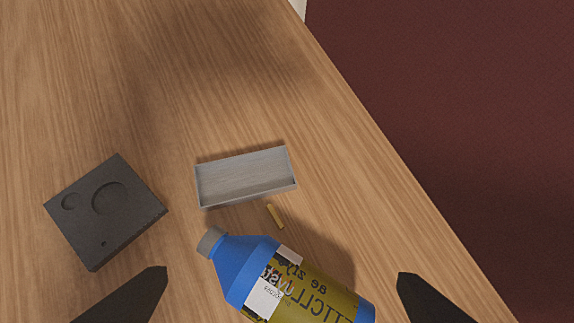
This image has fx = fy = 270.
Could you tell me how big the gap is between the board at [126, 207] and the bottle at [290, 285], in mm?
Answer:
64 millimetres
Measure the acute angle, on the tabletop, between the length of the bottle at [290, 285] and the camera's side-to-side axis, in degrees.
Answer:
32°
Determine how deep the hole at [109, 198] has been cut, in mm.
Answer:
5 millimetres
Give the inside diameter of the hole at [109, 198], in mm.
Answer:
38 millimetres
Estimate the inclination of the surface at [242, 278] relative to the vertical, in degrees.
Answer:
73°
